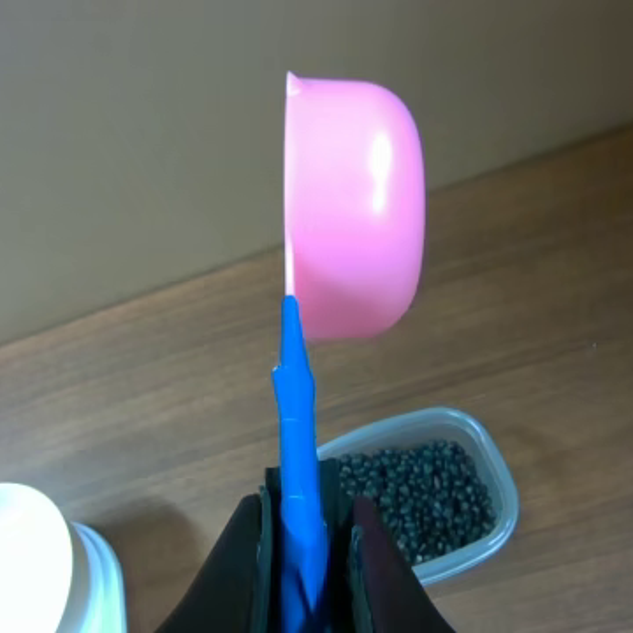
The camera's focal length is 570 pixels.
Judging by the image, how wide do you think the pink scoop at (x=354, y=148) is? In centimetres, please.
Somewhere near 3.4 cm.
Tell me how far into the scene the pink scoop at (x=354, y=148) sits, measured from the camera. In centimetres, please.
The depth is 13.6 cm.
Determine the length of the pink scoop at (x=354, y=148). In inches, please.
I'd say 2.6 in.
